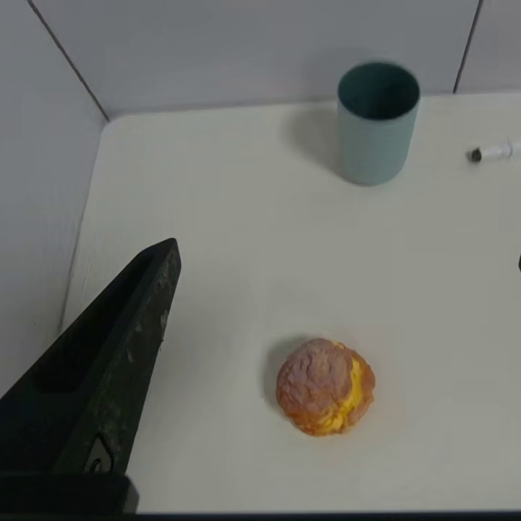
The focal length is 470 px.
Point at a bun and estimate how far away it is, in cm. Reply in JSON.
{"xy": [324, 387], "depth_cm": 34.5}
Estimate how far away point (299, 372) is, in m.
0.35
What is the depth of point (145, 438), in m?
0.40
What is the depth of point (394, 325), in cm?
42.2
